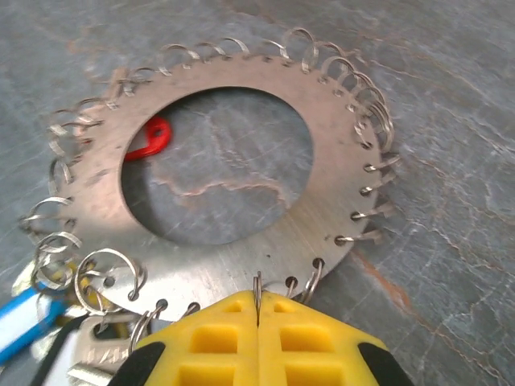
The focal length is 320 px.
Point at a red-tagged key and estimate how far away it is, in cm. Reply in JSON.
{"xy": [158, 129], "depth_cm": 16.0}
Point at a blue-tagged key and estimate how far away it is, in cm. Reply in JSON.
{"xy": [27, 317], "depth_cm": 12.1}
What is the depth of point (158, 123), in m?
0.160
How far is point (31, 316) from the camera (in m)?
0.121
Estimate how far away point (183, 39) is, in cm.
19.4
